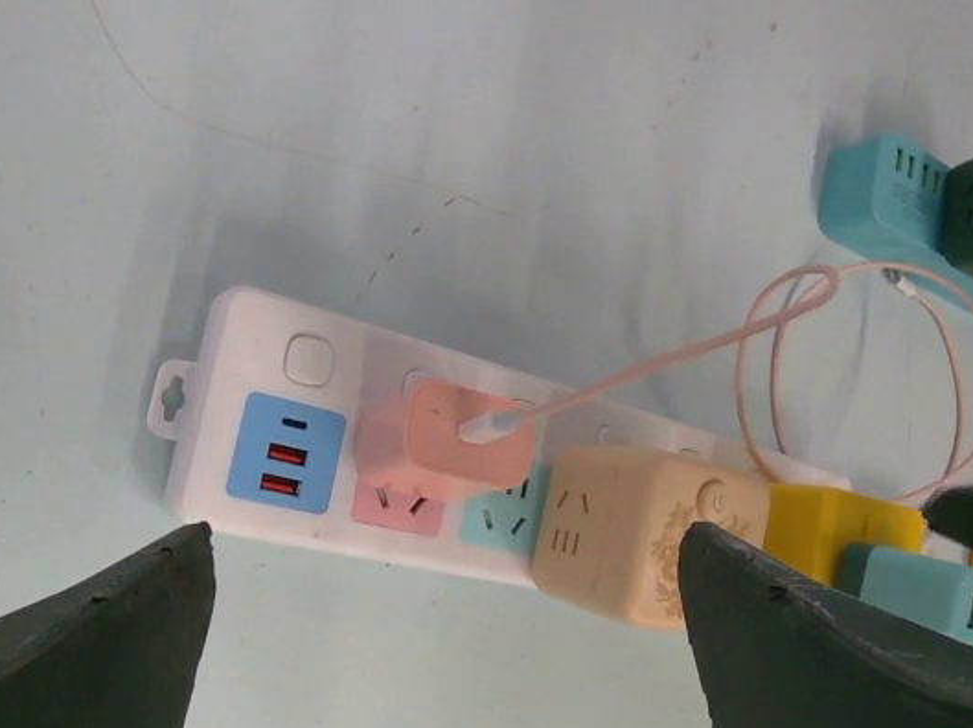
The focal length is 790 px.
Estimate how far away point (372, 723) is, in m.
0.301
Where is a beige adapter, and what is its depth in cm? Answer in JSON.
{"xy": [628, 497], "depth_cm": 25.5}
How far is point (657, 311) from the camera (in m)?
0.363
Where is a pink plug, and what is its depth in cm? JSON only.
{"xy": [416, 458], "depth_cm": 22.7}
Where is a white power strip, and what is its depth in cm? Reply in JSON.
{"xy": [298, 366], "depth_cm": 25.7}
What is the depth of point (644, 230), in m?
0.360
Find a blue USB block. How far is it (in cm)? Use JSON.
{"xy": [964, 602], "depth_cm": 24.6}
